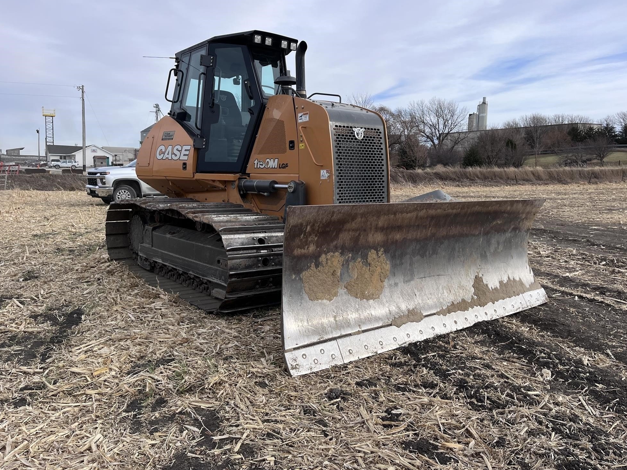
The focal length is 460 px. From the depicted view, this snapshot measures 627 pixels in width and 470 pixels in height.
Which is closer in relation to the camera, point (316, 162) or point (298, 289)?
point (298, 289)

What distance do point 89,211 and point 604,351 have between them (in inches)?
502

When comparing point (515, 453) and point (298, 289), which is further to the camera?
point (298, 289)

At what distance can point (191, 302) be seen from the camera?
4.66 m

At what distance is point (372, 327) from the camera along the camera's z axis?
3.65 metres

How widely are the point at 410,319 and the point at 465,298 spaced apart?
0.73 metres

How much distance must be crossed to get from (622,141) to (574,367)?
170 ft

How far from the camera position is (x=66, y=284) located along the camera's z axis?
554 centimetres

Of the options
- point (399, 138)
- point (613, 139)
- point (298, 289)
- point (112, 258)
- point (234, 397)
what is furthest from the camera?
point (613, 139)

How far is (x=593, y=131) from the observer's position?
45.4m

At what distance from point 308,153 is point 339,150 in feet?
1.02

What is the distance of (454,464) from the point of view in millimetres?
2296

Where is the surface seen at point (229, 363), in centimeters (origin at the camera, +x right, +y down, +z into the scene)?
(-61, 93, 337)

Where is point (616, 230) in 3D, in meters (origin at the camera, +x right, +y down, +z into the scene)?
(6.48, -0.10, 9.81)

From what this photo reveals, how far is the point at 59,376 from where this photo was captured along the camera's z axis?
322 centimetres

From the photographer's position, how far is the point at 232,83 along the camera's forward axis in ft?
17.4

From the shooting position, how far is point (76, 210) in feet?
43.8

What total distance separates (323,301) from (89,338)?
2.00 metres

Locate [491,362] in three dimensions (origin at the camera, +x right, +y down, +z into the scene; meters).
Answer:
(1.31, 0.94, 3.39)

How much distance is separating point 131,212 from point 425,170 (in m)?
29.5

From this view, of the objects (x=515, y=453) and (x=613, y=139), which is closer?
(x=515, y=453)

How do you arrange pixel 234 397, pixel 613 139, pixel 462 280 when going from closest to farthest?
pixel 234 397 < pixel 462 280 < pixel 613 139

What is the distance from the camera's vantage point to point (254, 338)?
12.5 ft
